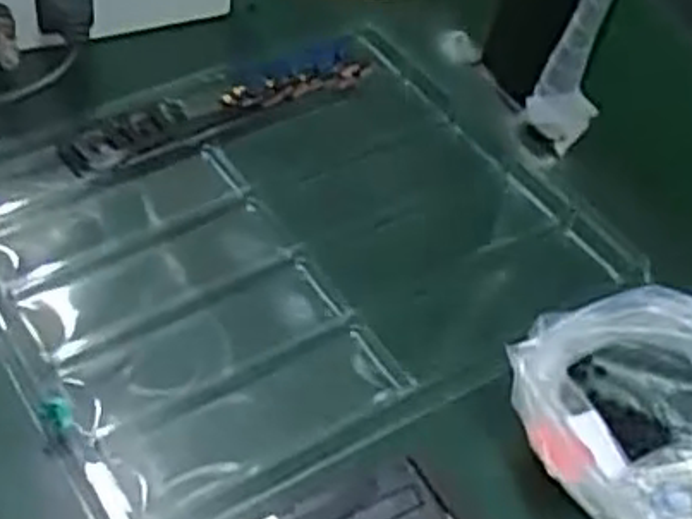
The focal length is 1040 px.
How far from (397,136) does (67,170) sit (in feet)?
0.54

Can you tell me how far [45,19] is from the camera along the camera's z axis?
53.0 centimetres

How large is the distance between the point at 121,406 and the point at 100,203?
11.6 centimetres

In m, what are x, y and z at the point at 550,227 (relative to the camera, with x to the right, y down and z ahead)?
(0.095, -0.015, 0.503)

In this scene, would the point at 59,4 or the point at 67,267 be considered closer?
the point at 67,267

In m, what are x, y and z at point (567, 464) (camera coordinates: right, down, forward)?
(0.081, 0.075, 0.396)

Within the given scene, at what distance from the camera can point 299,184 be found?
0.50 m

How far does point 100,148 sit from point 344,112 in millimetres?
127

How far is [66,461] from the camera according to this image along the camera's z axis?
39.0 cm

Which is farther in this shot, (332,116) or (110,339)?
(332,116)

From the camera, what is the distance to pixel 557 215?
506mm

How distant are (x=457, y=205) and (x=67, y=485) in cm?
22.5

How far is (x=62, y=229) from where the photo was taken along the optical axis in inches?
18.55

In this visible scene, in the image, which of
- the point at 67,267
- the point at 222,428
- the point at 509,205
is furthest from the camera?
the point at 509,205

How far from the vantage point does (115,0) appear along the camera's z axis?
0.55 metres

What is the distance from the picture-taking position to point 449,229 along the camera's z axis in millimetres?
495

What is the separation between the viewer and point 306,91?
0.55 meters

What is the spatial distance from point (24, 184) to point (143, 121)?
0.07 metres

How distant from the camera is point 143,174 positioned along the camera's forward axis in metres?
0.50

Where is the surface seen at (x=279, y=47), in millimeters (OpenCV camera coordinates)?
(-38, -119, 581)

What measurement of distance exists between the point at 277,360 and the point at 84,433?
0.09 m

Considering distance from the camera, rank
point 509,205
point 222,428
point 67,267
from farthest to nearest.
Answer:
point 509,205
point 67,267
point 222,428
